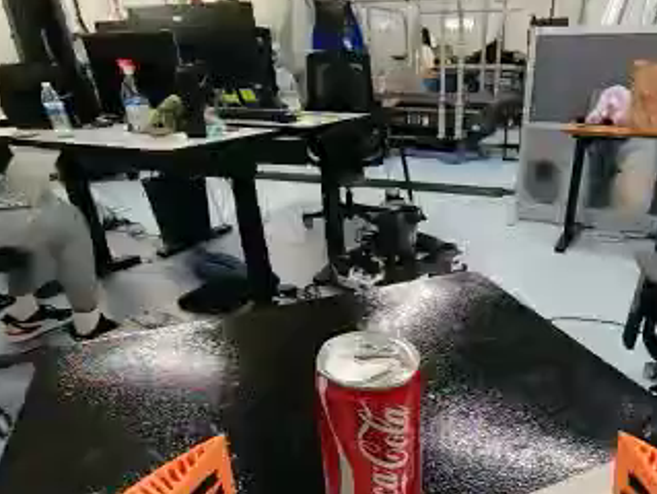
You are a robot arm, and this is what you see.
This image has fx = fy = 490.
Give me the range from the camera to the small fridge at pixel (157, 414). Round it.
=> In this image, the depth of the small fridge at pixel (157, 414) is roughly 39 cm.
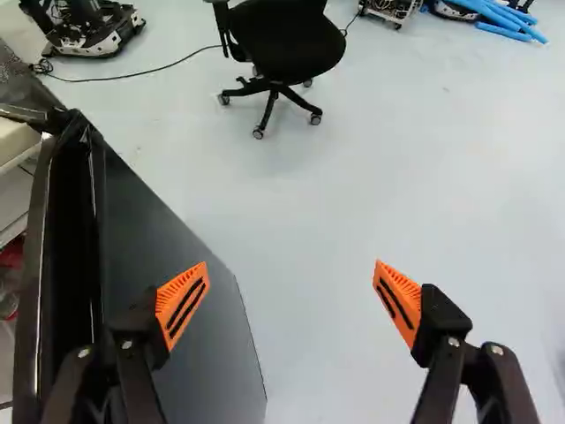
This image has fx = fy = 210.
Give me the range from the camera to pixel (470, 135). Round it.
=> In this image, the depth of pixel (470, 135) is roughly 142 cm.
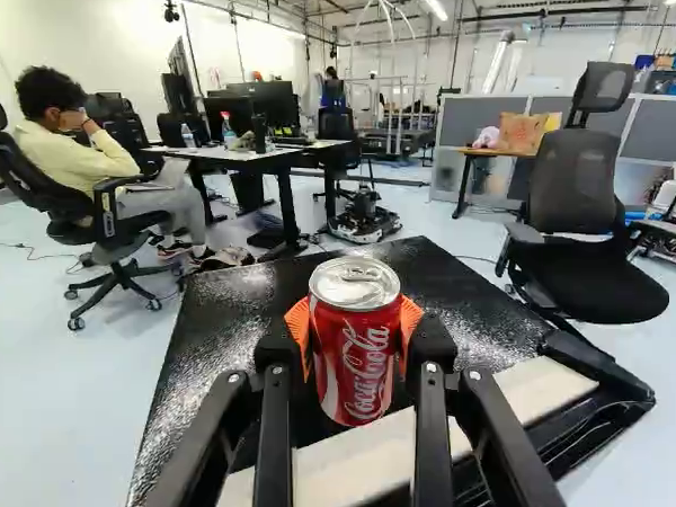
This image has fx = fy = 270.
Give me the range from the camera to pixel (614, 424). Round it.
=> In this image, the depth of pixel (614, 424) is roughly 24 cm.
